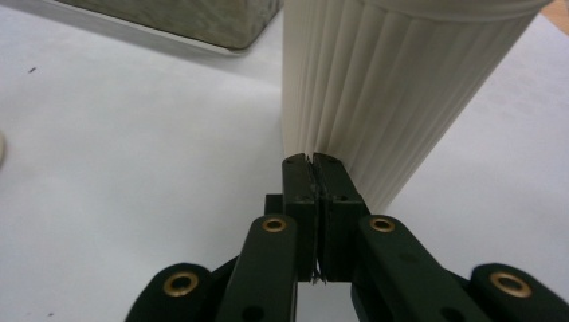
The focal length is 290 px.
depth order the point at (201, 44) vs the point at (495, 238) - farther ... point at (201, 44)
measured distance the point at (201, 44) to the point at (495, 238) (cm) ... 22.8
camera-to-point at (102, 167) distance (cm) ... 16.6
the point at (197, 39) or the point at (502, 122) farther away ... point at (197, 39)
camera-to-point at (510, 58) distance (cm) ... 22.8
the point at (203, 128) camera distance (cm) ... 18.2
true distance the point at (502, 122) to the point at (203, 128) (cm) ... 19.5
